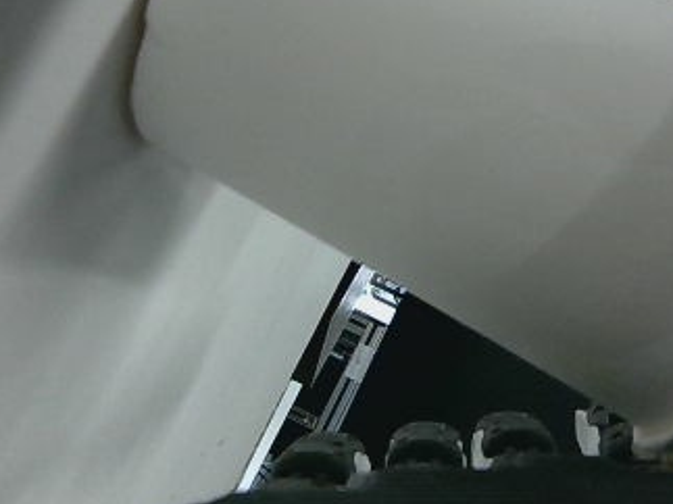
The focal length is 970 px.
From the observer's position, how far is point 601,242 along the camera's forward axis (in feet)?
0.375

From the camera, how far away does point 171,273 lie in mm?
237

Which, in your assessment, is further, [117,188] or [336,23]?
[117,188]

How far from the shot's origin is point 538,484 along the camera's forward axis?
94 mm

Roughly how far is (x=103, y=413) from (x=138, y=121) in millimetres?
92

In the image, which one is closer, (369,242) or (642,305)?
(642,305)

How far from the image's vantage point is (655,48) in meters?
0.115

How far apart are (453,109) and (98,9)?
5.8cm

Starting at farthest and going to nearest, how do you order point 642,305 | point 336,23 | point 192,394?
point 192,394 → point 336,23 → point 642,305

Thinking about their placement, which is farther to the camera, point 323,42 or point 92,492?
point 92,492

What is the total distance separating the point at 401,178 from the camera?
132mm

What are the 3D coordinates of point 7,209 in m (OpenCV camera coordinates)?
(-0.049, -0.007, 0.151)

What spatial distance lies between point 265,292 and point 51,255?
0.174 m

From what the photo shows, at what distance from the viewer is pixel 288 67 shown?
14.3cm

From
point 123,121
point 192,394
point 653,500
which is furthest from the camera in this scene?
point 192,394

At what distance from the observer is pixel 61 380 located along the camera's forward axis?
20.4cm

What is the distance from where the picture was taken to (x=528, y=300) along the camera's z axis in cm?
12.3

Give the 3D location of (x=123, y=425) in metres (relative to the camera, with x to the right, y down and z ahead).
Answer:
(-0.054, 0.044, 0.258)

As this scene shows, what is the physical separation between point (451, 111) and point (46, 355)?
104mm

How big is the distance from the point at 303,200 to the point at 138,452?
153mm

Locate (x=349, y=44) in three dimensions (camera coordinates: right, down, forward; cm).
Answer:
(0.2, -2.9, 13.7)

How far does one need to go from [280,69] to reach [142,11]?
0.030 meters

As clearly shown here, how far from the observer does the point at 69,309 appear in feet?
0.626
